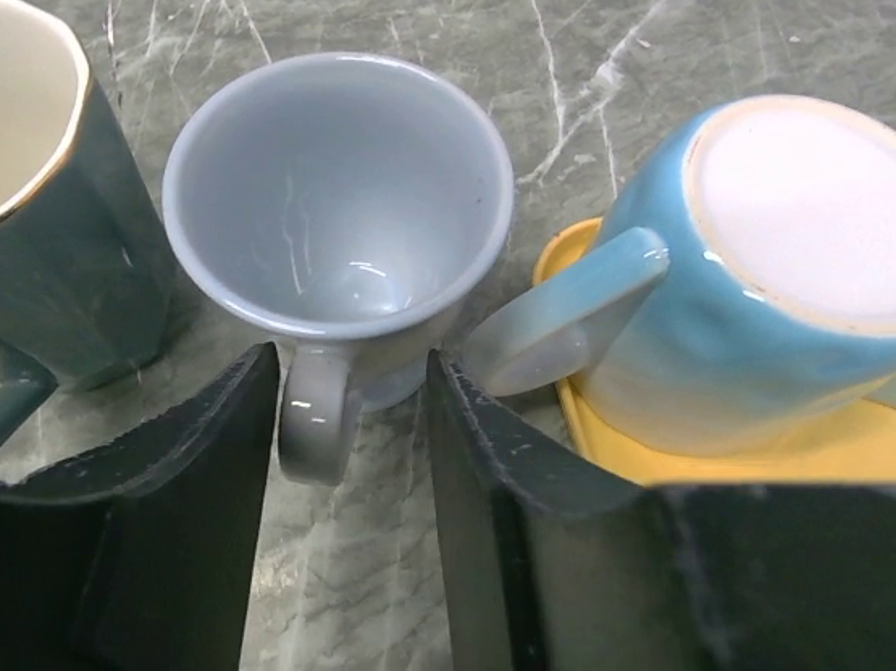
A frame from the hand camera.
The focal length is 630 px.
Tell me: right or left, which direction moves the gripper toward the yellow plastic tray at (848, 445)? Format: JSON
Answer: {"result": "right"}
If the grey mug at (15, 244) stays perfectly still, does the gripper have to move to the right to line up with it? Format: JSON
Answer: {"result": false}
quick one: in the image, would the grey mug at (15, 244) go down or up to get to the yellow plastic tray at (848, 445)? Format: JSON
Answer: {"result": "down"}
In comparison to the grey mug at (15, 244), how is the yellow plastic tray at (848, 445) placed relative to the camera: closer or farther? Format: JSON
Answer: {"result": "farther"}
